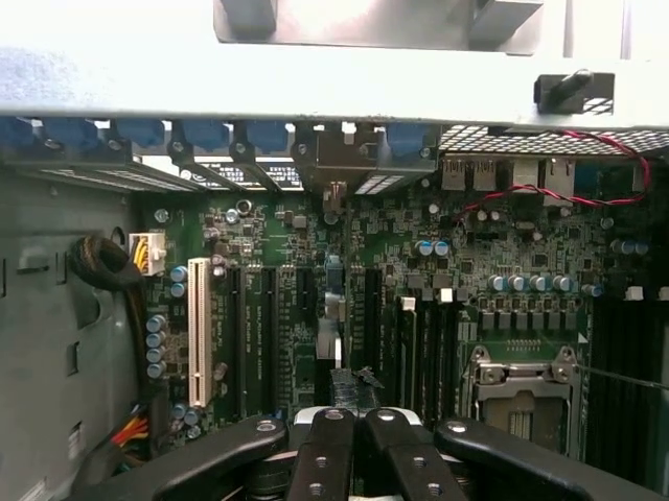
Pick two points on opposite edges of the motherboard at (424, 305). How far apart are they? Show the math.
Actual span: about 27.2 cm
Edge pixels: (149, 301), (592, 309)
Span in pixels = sqrt((592 - 149)^2 + (309 - 301)^2) = 443 px
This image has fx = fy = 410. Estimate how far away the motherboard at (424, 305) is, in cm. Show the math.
Distance = focal length * actual span / span in pixels = 410 * 27.2 / 443 = 25.2 cm
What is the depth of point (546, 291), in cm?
25.2
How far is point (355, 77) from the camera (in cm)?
9.5
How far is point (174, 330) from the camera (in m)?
0.25
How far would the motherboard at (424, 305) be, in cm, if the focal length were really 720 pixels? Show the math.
Distance = focal length * actual span / span in pixels = 720 * 27.2 / 443 = 44.2 cm
